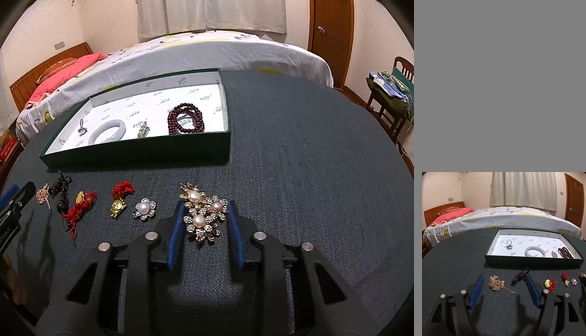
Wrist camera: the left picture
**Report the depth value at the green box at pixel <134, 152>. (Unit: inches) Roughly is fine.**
6 in

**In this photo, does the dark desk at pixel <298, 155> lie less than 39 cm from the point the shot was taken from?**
yes

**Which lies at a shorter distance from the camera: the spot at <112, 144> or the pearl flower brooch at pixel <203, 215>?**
the pearl flower brooch at pixel <203, 215>

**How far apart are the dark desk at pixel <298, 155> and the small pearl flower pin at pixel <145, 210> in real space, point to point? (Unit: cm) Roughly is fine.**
17 cm

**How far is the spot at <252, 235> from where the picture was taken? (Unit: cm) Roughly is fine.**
8 cm

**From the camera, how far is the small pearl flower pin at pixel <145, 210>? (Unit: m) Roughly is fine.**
0.13 m

